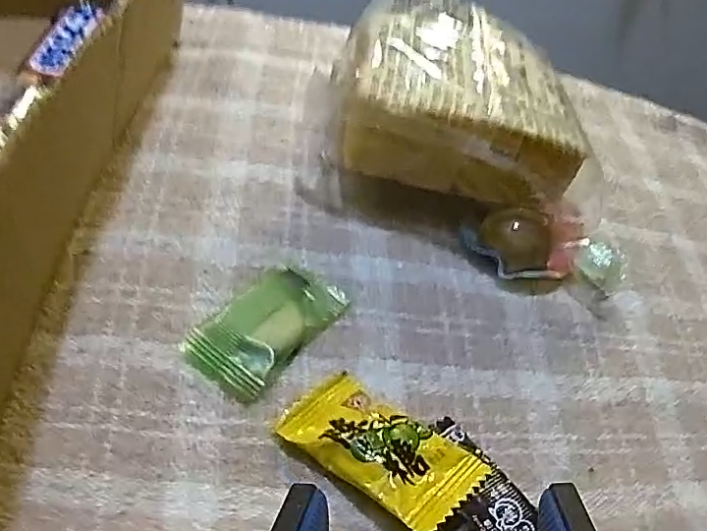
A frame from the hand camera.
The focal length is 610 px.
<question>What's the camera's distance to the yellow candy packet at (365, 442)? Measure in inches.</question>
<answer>5.7 in</answer>
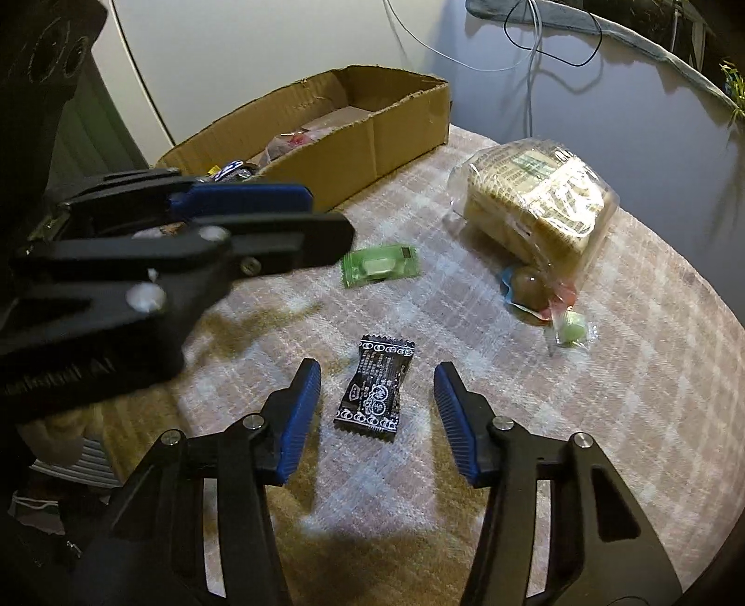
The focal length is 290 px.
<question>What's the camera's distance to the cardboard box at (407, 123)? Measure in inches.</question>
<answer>7.7 in</answer>
